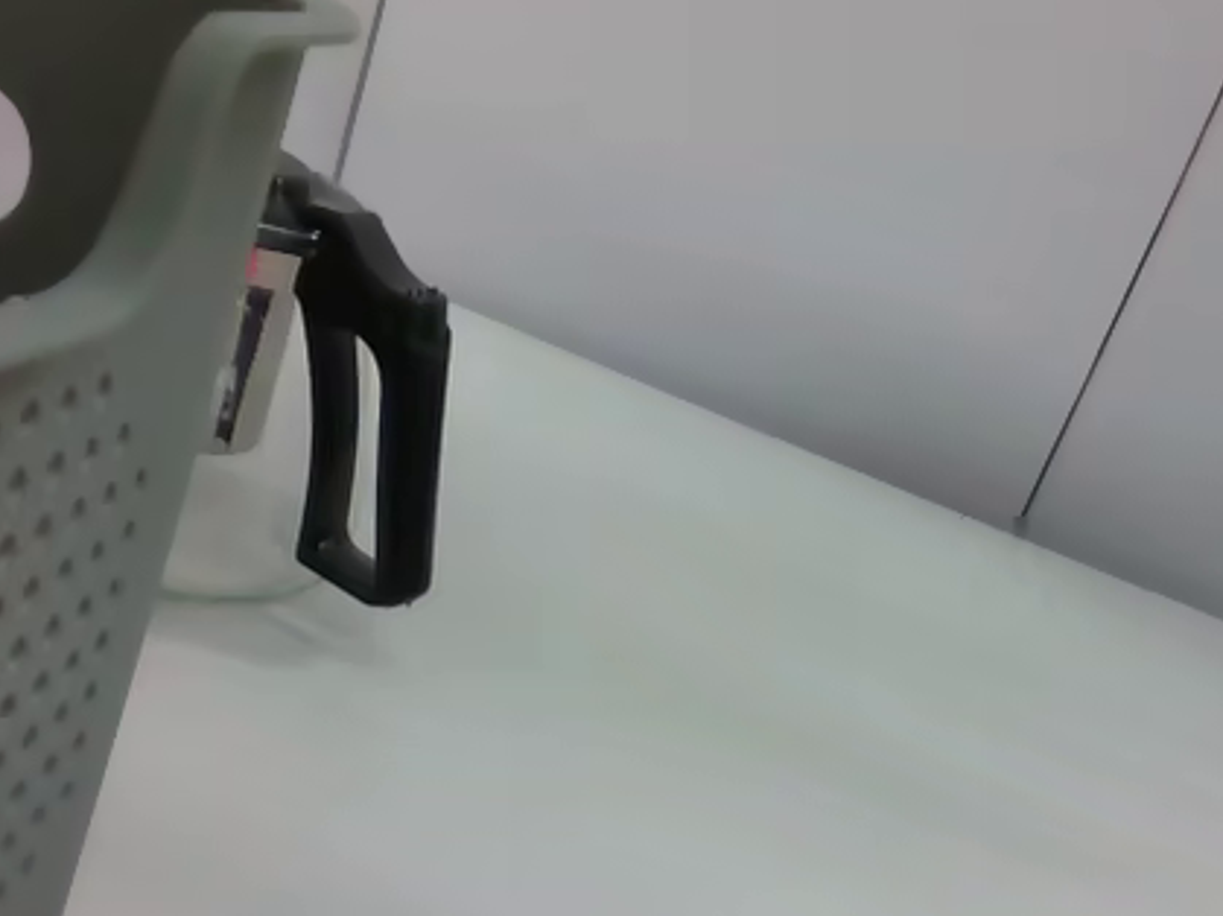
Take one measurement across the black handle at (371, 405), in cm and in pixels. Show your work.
Physical size ≈ 11.0 cm
Edge pixels: (362, 208), (381, 604)
Size in pixels = √((381 - 362)² + (604 - 208)²) = 396 px
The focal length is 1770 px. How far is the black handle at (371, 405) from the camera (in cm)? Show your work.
Depth = focal length · physical size / size in pixels = 1770 · 11.0 / 396 = 49.2 cm
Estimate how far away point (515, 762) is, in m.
0.502
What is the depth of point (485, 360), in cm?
84.4
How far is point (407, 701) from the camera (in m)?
0.516
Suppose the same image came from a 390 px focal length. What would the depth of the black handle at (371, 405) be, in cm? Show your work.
Depth = focal length · physical size / size in pixels = 390 · 11.0 / 396 = 10.8 cm
